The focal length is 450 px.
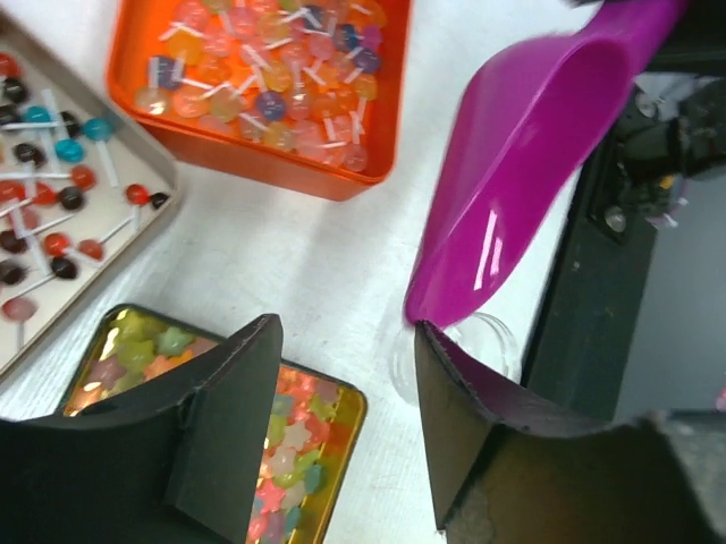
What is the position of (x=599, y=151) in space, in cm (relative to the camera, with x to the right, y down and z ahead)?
(27.3, -14.4, 50.6)

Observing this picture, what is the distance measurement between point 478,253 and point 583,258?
0.382 meters

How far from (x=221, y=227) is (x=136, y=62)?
0.121 meters

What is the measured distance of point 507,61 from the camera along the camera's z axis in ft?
0.466

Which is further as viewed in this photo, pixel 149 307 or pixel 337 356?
pixel 337 356

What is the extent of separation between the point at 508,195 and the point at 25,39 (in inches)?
10.46

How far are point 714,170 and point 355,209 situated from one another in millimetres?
361

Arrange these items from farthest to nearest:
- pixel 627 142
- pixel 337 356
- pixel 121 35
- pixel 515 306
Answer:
1. pixel 627 142
2. pixel 515 306
3. pixel 337 356
4. pixel 121 35

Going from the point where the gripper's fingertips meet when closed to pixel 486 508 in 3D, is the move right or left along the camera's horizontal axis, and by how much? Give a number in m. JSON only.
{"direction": "right", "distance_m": 0.024}

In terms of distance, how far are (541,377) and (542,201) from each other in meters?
0.331

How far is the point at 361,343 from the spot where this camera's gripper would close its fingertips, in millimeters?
212

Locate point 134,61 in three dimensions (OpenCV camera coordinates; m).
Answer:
(-0.150, -0.143, 0.293)

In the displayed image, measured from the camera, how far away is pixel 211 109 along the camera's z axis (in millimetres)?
310

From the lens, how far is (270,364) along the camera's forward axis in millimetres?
133

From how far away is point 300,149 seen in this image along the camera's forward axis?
330mm

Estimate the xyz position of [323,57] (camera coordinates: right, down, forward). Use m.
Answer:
(-0.029, -0.174, 0.350)

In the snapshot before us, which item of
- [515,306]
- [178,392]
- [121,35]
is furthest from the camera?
[515,306]

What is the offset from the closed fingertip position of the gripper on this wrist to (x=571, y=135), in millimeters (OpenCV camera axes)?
(82, -69, 13)

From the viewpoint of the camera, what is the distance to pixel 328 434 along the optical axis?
0.325m

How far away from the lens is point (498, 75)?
142 millimetres

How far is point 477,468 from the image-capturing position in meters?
0.067

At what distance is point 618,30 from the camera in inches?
5.78

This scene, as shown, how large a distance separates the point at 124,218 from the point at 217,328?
9.4 cm

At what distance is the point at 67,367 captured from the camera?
0.880 feet

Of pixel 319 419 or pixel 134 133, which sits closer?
pixel 134 133

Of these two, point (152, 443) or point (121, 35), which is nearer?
point (152, 443)

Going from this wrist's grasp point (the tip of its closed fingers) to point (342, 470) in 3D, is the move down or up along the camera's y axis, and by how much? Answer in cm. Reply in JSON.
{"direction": "down", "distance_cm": 11.1}
